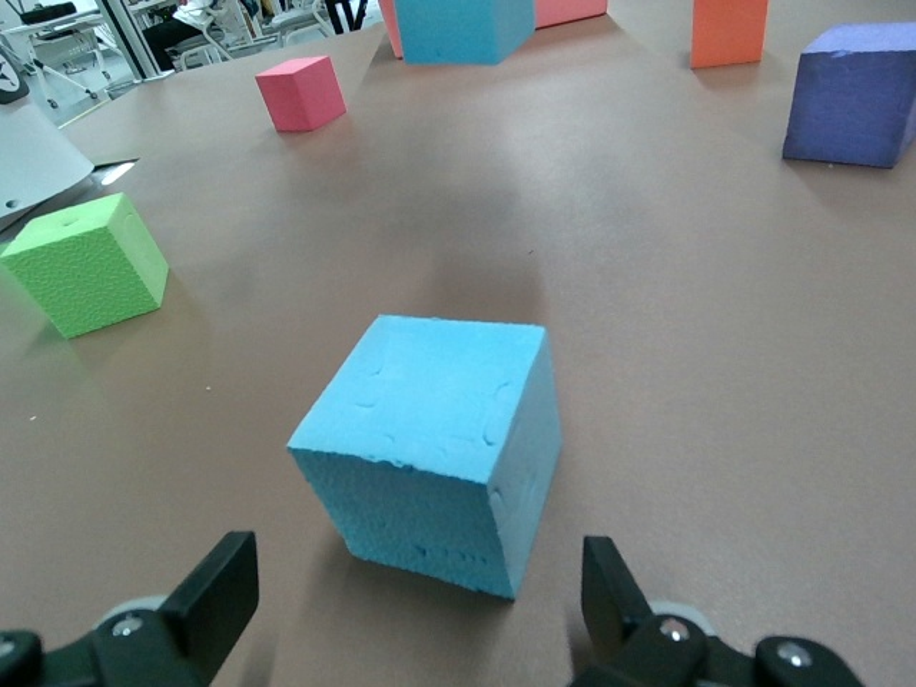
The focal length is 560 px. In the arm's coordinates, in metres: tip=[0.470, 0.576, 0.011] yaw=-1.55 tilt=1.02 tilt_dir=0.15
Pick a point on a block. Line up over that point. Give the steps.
Block: at (427, 444)
Where the gripper would land: (425, 547)
Gap right in the image ≈ 0.010 m
Gap up in the image ≈ 0.005 m
Image right, in the arm's axes = (cos(yaw), sin(yaw)) = (cos(-1.55), sin(-1.55)) = (0.021, -1.000)
Image up, in the arm's axes = (-sin(yaw), cos(yaw)) = (1.000, 0.021)
Move = gap right * image right + gap up * image up = 0.010 * (0.021, -1.000) + 0.005 * (1.000, 0.021) = (0.005, -0.010) m
Goal = tip + move = (0.470, 0.576) + (0.005, -0.010) = (0.475, 0.566) m
Distance to move = sqrt(0.005^2 + (-0.010)^2) = 0.011 m
Lined up to begin with (within 0.02 m)? 0.011 < 0.02, so yes
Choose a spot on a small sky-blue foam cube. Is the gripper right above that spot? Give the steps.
Small sky-blue foam cube: at (444, 32)
Where the gripper would land: (425, 547)
Gap right in the image ≈ 0.023 m
Gap up in the image ≈ 0.247 m
Image right, in the arm's axes = (cos(yaw), sin(yaw)) = (cos(-1.55), sin(-1.55)) = (0.021, -1.000)
Image up, in the arm's axes = (-sin(yaw), cos(yaw)) = (1.000, 0.021)
Move = gap right * image right + gap up * image up = 0.023 * (0.021, -1.000) + 0.247 * (1.000, 0.021) = (0.247, -0.018) m
Goal = tip + move = (0.470, 0.576) + (0.247, -0.018) = (0.717, 0.558) m
Distance to move = sqrt(0.247^2 + (-0.018)^2) = 0.248 m
Lined up (within 0.02 m)? 0.248 >= 0.02, so no
